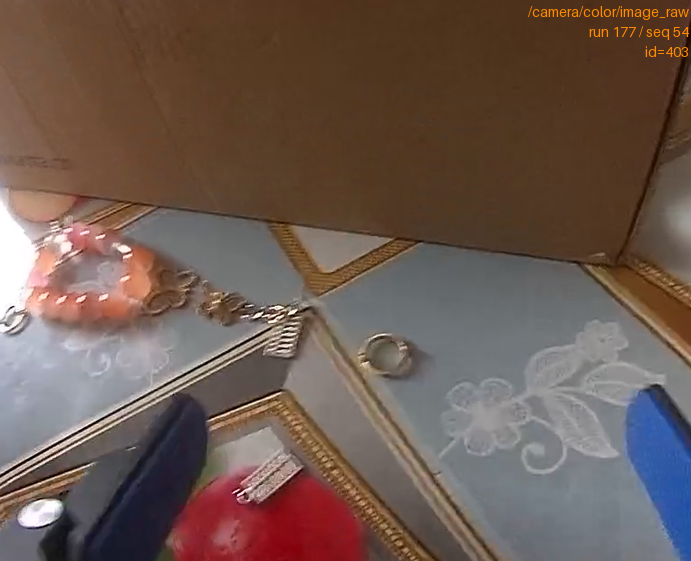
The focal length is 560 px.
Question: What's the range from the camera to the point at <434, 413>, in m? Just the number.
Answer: 0.140

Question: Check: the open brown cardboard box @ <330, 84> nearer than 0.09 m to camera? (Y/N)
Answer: N.

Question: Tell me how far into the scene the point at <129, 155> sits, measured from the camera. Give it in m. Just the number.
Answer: 0.179

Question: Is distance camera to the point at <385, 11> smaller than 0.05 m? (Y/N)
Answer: N.

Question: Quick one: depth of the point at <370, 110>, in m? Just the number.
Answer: 0.133

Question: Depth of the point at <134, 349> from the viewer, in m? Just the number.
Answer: 0.168

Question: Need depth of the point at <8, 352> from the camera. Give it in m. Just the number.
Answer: 0.177

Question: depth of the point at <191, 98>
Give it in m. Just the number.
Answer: 0.147

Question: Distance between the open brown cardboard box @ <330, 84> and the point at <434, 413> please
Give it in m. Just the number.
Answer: 0.087

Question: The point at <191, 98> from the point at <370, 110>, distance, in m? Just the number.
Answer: 0.053

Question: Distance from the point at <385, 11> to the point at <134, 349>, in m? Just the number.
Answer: 0.125

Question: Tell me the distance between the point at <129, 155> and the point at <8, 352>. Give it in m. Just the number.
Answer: 0.085

